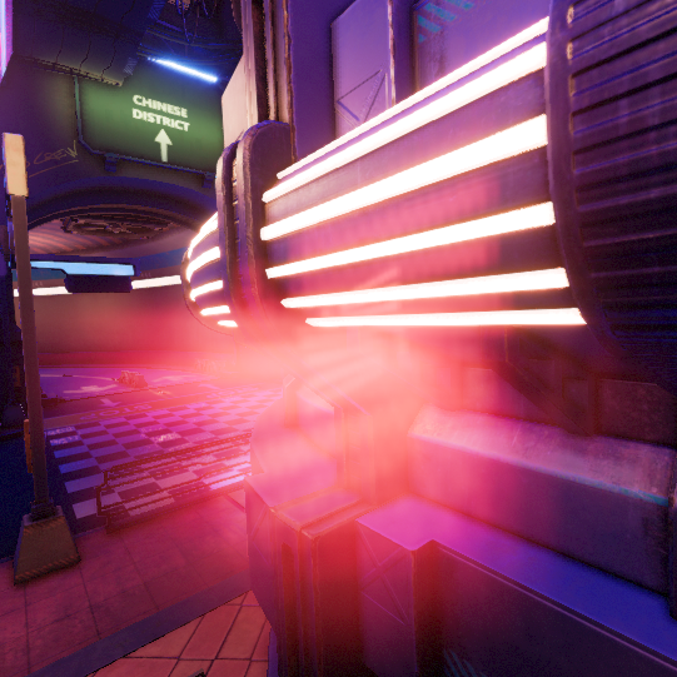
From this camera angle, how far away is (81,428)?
17.2 m

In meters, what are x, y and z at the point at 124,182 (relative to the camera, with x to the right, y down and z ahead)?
(-11.80, -8.71, 22.68)

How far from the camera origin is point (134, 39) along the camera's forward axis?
1657 cm

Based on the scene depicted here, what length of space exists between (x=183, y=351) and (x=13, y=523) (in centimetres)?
3050

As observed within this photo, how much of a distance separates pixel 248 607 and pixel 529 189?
6.62 m

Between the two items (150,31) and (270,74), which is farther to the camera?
(150,31)

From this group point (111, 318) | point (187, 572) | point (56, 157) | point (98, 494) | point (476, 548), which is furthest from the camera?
point (111, 318)

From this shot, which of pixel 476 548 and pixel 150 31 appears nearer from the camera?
pixel 476 548

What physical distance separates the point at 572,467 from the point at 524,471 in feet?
0.65

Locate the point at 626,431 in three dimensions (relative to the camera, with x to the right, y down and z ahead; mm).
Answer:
(1163, 372, 1563)

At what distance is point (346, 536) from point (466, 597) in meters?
0.61

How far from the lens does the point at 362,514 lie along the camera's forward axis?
2.09 meters

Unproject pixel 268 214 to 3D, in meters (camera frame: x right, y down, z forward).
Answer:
(-0.29, -0.53, 1.70)

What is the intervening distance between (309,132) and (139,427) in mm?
17582

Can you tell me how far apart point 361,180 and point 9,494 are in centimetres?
1356

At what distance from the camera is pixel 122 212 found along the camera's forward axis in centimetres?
2609

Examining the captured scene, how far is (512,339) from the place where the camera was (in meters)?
1.19

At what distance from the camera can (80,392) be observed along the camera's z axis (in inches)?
1048

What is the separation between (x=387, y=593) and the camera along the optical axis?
190cm

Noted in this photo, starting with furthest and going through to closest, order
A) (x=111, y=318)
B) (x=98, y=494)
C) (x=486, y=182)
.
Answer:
1. (x=111, y=318)
2. (x=98, y=494)
3. (x=486, y=182)

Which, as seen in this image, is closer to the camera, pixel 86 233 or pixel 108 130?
pixel 108 130

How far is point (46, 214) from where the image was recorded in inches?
869

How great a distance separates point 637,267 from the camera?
0.65 meters
